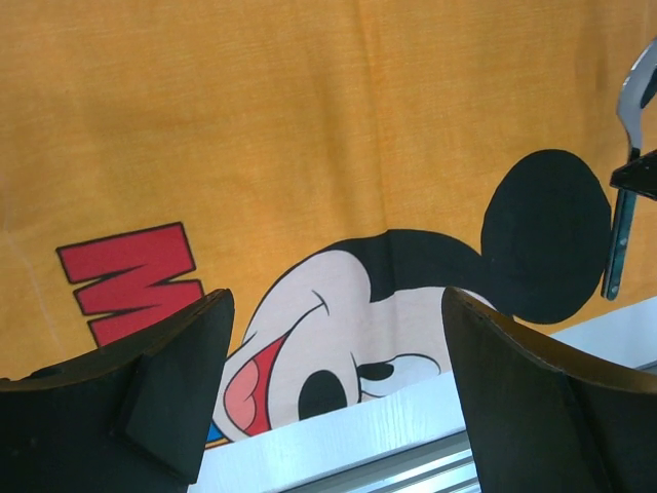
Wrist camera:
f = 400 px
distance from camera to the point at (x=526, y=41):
289 mm
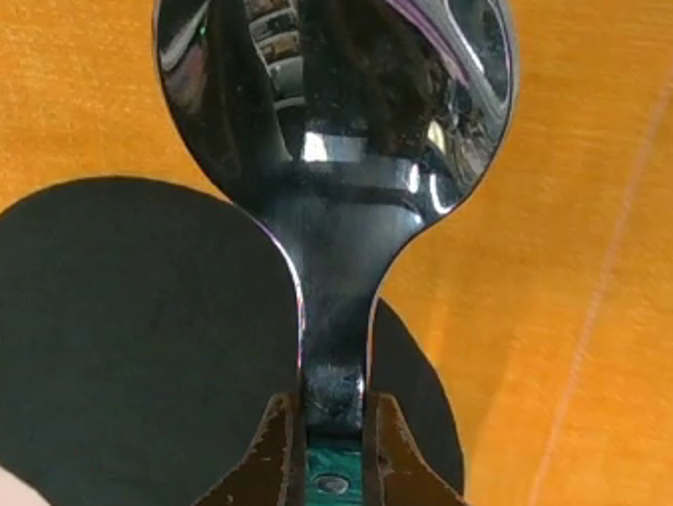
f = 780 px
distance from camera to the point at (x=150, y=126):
161 mm
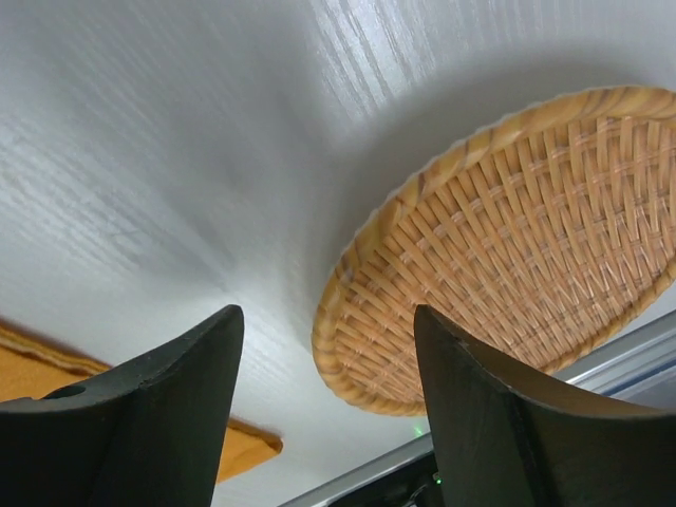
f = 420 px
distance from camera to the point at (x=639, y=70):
140 mm
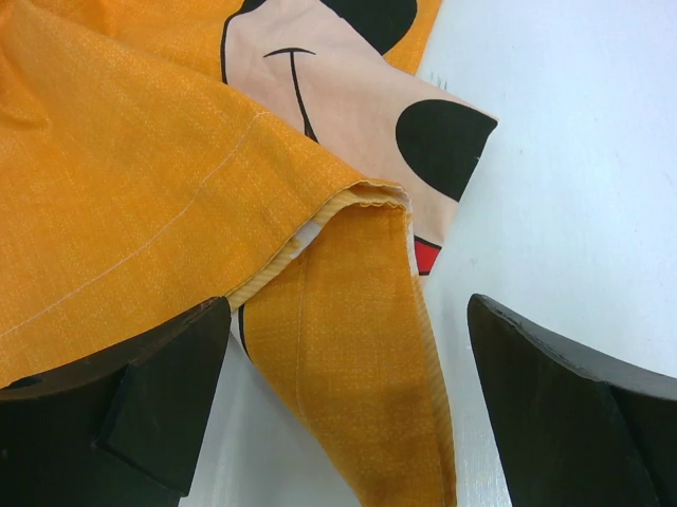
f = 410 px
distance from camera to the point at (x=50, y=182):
205 mm
